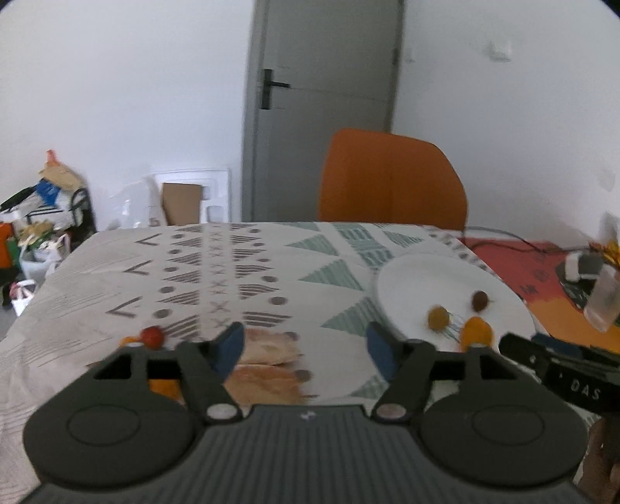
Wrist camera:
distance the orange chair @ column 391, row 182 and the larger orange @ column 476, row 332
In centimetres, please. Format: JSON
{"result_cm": 61.9}
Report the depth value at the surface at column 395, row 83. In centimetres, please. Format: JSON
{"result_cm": 146.7}
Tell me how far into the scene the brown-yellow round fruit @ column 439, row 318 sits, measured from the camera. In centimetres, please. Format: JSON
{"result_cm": 28.1}
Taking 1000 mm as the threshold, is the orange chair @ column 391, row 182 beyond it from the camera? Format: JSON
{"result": false}
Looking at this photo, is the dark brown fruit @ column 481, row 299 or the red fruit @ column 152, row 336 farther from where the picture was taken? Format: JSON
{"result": "dark brown fruit"}
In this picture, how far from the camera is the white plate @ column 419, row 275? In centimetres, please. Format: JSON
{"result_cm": 35.2}
